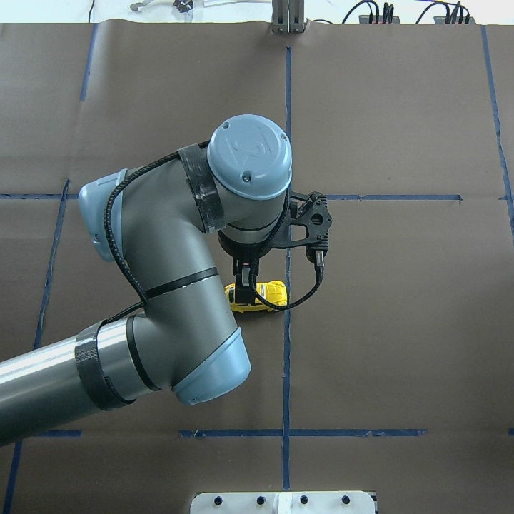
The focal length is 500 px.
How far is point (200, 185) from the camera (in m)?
0.45
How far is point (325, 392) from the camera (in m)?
0.78
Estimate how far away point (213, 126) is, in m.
0.95
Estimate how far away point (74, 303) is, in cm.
82.5
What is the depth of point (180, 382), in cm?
44.3
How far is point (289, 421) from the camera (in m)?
0.77
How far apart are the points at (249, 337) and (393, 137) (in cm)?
45.9
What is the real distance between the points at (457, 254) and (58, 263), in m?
0.69
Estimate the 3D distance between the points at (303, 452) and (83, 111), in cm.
74.0
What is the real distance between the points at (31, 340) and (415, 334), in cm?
62.1
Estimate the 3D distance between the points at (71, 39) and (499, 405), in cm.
105.9
